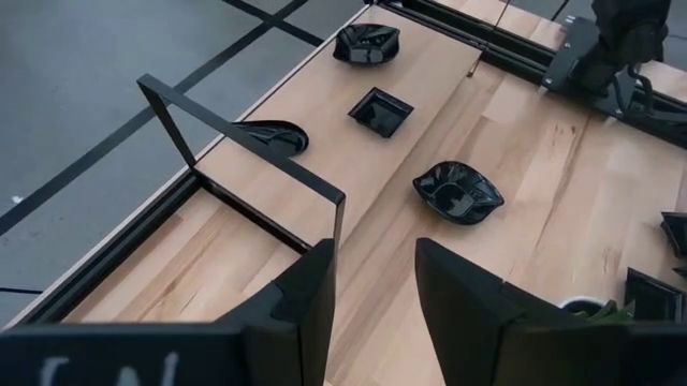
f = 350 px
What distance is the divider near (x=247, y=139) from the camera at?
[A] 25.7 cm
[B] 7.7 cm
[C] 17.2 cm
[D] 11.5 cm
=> A
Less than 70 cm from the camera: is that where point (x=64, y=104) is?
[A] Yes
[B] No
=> B
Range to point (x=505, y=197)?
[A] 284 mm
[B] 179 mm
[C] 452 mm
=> C
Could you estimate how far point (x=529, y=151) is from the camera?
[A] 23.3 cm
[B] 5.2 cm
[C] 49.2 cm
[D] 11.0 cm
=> C
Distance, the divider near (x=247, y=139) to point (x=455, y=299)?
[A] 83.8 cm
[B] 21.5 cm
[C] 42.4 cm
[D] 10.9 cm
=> B
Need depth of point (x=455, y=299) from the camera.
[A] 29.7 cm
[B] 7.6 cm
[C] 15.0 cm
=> B
